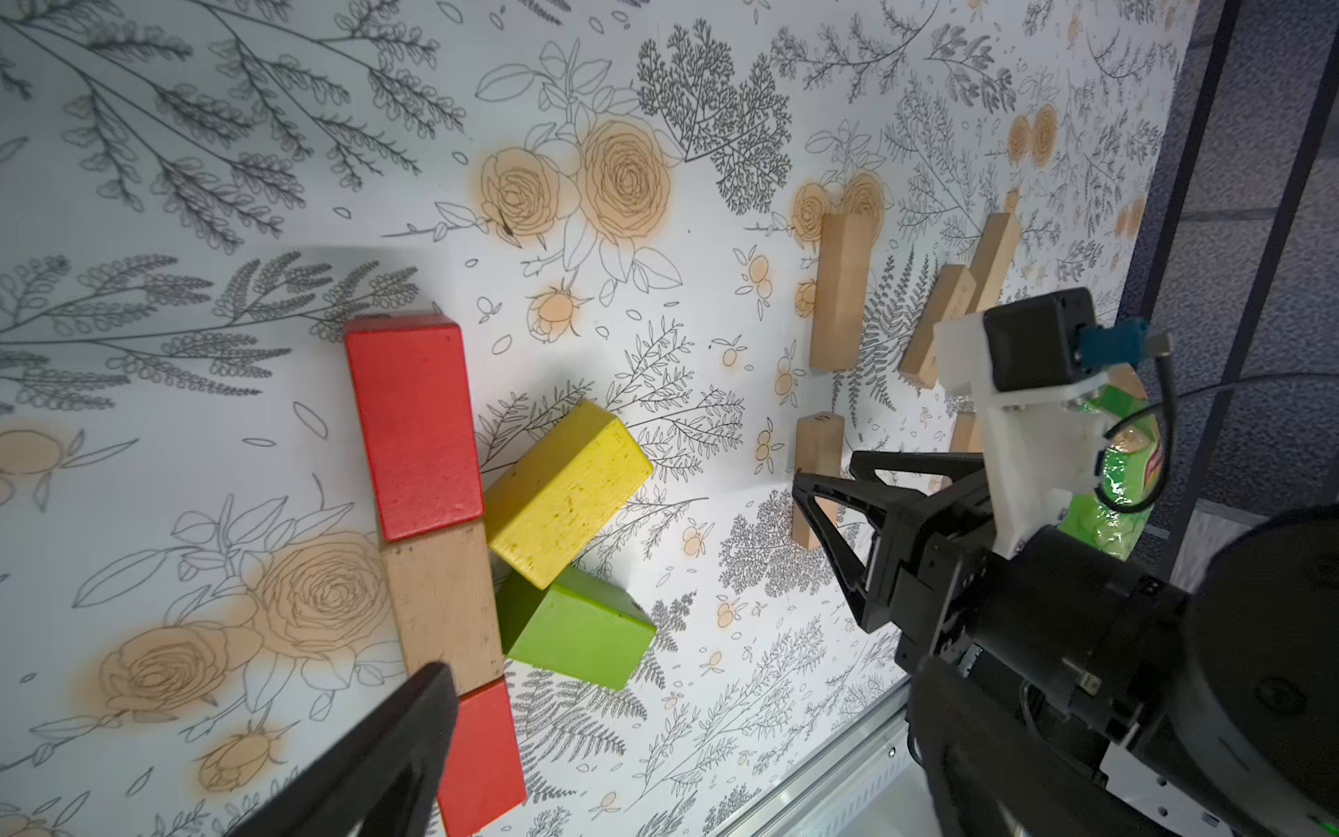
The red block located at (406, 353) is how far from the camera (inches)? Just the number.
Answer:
5.1
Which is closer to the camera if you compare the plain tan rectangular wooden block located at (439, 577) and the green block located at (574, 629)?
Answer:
plain tan rectangular wooden block
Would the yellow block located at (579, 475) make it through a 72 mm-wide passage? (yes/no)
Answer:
Yes
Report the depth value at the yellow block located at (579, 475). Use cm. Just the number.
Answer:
16.6
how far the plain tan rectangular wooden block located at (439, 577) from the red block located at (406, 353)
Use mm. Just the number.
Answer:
66
